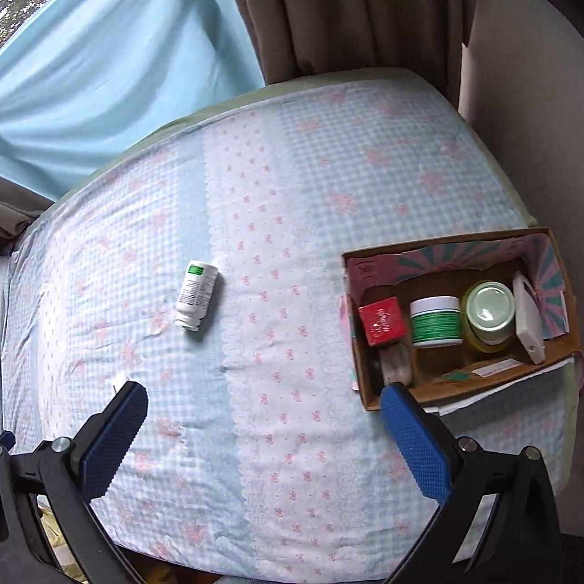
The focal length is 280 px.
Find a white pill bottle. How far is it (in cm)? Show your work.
Position in the image: (193, 303)
Endpoints: (185, 328), (205, 262)
Span in the image = √((205 − 185)² + (328 − 262)²) = 69 px
True span ≈ 10.6 cm
Depth = focal length × true span ÷ span in the image = 280 × 10.6 ÷ 69 = 43.0 cm
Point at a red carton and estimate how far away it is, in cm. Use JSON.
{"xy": [382, 321], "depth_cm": 25.8}
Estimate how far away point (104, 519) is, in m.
0.397
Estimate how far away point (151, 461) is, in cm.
40.7
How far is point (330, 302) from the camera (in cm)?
38.6
